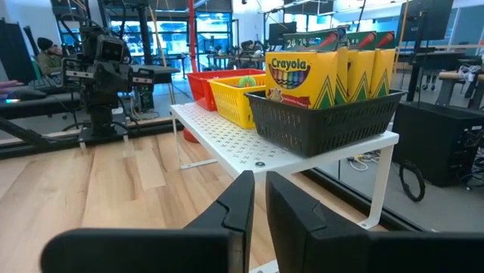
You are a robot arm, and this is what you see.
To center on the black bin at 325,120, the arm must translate right.
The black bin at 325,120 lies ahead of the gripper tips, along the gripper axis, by 0.12 m.
